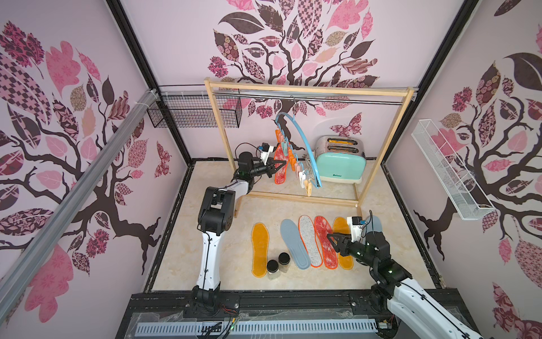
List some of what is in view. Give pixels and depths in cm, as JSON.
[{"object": "orange rimmed grey insole", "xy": [306, 225], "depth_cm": 95.6}, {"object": "grey blue insole", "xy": [289, 228], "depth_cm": 95.4}, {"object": "white wire basket", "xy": [436, 153], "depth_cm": 86.9}]
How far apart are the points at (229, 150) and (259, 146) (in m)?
0.126
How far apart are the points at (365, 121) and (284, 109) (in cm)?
44.7
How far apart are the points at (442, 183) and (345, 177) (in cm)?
40.4
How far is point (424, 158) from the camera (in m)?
0.867
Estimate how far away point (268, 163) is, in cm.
89.6
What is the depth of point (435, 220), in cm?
88.6
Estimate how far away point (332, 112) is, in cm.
104.7
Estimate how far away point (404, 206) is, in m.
1.090
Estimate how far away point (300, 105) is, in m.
1.023
